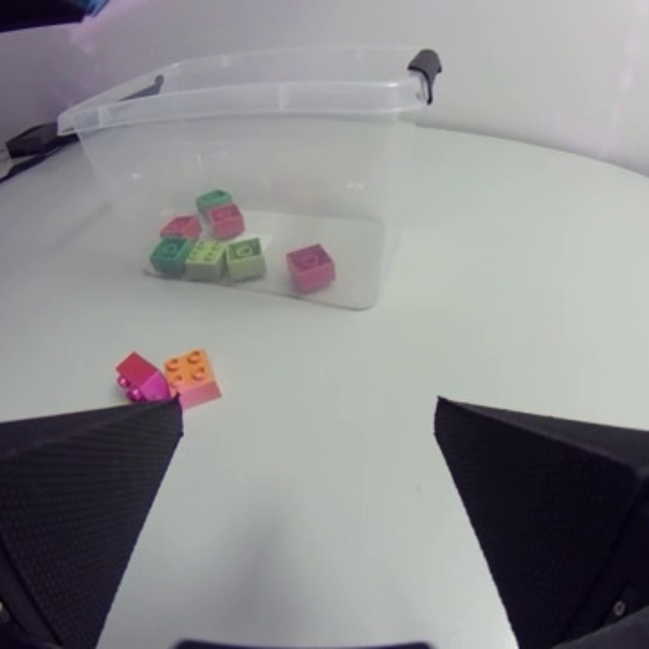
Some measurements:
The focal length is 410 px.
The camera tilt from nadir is 45 deg.
